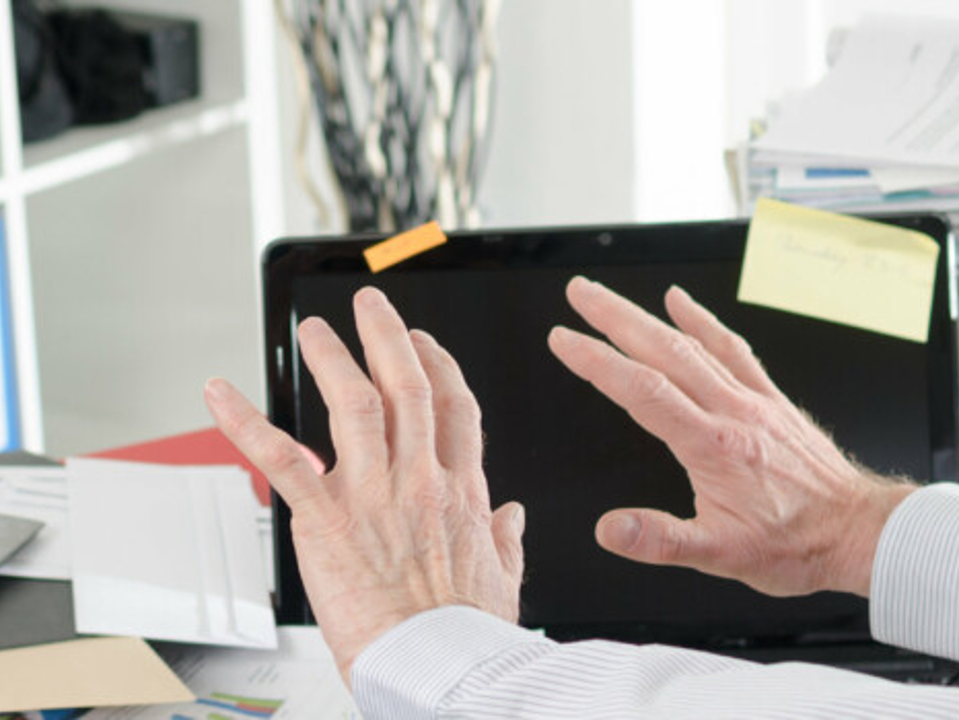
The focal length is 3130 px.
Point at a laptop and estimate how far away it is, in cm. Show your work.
Pixel: (601, 437)
Edge pixels: (262, 309), (957, 476)
Size in the image = √((957 - 262)² + (476 - 309)²) = 715 px
Actual size ≈ 39.0 cm
Distance from the camera = focal length × actual size / size in the image = 3130 × 39.0 / 715 = 170.7 cm
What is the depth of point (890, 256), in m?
1.733
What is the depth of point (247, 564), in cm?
174.8
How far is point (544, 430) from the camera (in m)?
1.697
